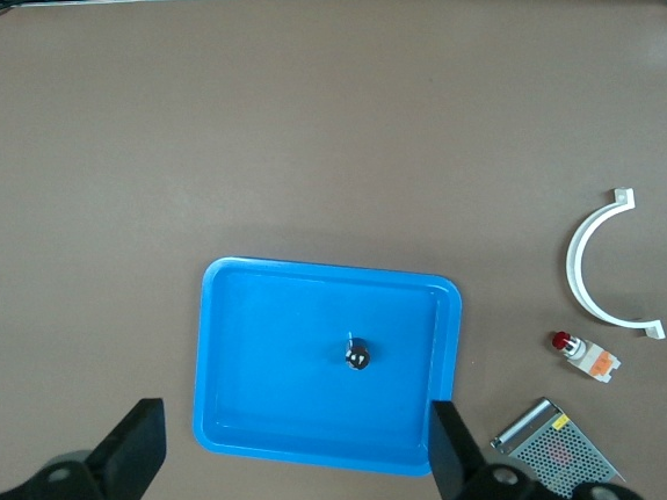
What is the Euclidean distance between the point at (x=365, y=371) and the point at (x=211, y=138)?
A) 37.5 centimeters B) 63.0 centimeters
A) 37.5 centimeters
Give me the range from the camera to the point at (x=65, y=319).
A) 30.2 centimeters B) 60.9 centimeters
B) 60.9 centimeters
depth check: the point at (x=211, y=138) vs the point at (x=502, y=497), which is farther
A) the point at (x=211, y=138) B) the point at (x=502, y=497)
A) the point at (x=211, y=138)
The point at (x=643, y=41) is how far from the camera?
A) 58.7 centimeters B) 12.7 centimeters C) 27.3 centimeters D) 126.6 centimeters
A) 58.7 centimeters
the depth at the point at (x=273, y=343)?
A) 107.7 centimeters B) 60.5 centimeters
B) 60.5 centimeters
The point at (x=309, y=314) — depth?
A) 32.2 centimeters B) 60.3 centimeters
B) 60.3 centimeters
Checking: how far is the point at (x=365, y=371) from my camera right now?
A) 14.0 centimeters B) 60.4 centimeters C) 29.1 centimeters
B) 60.4 centimeters
